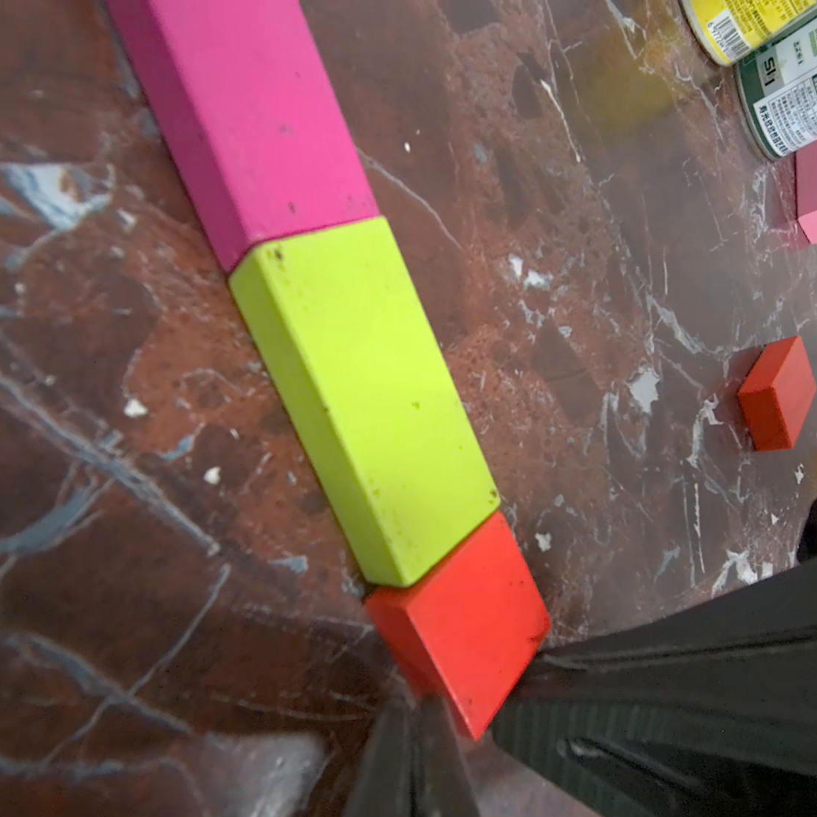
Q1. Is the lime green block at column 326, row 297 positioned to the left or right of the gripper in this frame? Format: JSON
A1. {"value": "left"}

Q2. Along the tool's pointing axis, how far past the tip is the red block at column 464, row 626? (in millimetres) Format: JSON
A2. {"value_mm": 7}

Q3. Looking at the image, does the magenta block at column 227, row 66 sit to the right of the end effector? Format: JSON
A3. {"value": false}

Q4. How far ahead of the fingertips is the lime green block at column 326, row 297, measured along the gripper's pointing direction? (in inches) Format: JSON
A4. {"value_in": 1}

